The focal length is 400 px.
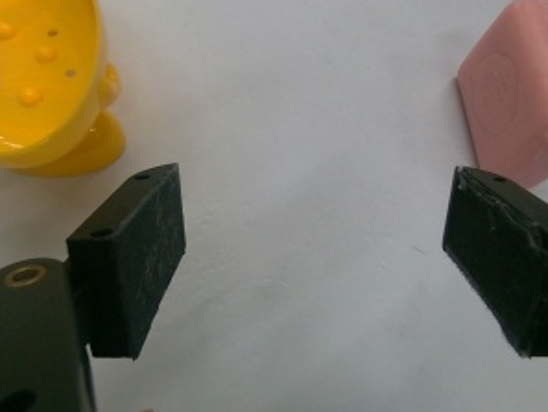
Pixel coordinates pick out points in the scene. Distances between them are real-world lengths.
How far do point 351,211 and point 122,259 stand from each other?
11.8 centimetres

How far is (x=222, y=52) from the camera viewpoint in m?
0.207

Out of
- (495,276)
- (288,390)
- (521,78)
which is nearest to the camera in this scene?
(495,276)

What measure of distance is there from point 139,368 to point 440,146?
16.7 cm

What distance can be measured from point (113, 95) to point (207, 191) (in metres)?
0.053

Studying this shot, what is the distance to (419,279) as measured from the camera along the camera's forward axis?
0.167 m

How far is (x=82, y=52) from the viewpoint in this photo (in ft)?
0.541

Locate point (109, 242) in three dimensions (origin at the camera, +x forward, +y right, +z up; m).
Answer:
(0.074, -0.030, -0.007)

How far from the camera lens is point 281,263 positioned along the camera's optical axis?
16.3 cm

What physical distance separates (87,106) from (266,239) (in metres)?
0.082

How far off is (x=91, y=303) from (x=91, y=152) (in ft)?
0.326

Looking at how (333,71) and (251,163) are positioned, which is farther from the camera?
(333,71)

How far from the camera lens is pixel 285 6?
0.228 metres

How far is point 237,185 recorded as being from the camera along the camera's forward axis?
0.576 ft

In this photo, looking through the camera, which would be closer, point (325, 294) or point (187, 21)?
point (325, 294)

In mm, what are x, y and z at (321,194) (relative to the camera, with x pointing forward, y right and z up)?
(178, 22, 5)

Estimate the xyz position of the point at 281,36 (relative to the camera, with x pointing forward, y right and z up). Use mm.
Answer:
(217, 4, 93)

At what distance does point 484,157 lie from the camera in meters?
0.187

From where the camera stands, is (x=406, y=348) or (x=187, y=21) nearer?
(x=406, y=348)

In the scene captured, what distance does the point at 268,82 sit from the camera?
0.663 ft

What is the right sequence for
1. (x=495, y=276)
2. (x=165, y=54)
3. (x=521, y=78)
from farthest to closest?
(x=165, y=54) → (x=521, y=78) → (x=495, y=276)

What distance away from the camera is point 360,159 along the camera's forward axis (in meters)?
0.189

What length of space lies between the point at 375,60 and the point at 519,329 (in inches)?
6.94
